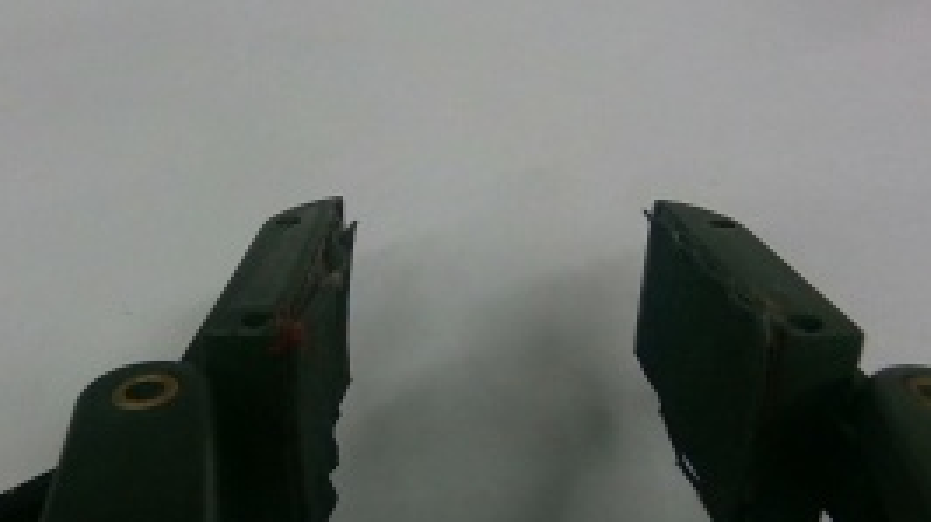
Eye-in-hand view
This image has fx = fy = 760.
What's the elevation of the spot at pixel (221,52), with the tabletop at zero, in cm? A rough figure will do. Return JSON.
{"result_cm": 0}
